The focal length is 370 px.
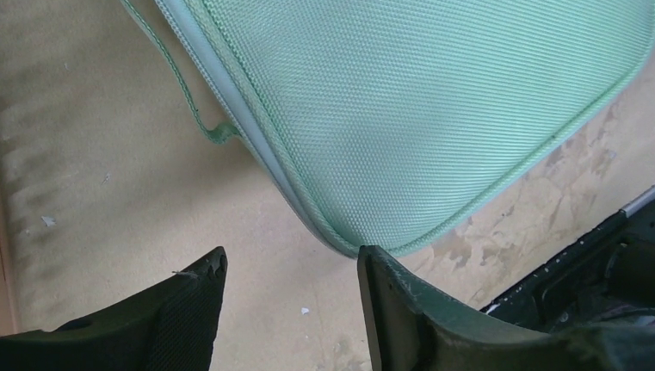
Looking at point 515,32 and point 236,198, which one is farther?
point 236,198

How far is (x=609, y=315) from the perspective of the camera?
1.206 ft

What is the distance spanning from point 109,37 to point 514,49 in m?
0.196

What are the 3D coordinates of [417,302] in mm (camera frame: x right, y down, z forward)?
(22, 29, 90)

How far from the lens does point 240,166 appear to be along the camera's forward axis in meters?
0.224

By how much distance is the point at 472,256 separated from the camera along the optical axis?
0.310 metres

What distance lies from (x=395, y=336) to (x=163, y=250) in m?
0.164

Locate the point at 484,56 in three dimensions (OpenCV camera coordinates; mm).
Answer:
(67, -56, 161)

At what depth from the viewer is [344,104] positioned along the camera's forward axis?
141mm

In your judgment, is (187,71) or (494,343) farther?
(187,71)

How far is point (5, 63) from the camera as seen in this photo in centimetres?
17.2

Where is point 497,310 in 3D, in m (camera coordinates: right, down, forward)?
(0.151, 0.112, 0.330)

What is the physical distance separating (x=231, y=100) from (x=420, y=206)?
3.54 inches

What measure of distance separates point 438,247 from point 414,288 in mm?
205

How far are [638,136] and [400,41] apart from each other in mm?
344

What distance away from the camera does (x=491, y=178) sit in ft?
0.572

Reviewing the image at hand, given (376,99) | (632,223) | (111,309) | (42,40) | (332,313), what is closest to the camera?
(111,309)

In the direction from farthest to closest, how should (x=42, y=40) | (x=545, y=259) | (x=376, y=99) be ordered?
(x=545, y=259) > (x=42, y=40) > (x=376, y=99)

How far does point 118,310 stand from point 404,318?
68 millimetres

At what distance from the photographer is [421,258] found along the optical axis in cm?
29.0

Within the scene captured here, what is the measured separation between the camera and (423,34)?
0.148m

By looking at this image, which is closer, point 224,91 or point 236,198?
point 224,91

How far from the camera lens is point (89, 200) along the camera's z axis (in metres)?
0.197
